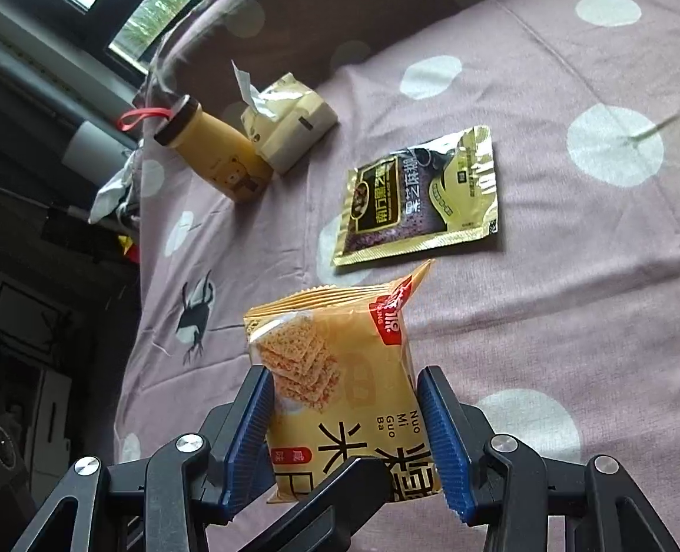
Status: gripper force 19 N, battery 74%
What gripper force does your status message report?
The reported gripper force is 19 N.

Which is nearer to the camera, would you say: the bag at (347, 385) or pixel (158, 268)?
The bag at (347, 385)

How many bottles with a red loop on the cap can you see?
Just one

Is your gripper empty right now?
No, it isn't

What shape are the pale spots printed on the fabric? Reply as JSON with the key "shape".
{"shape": "round"}

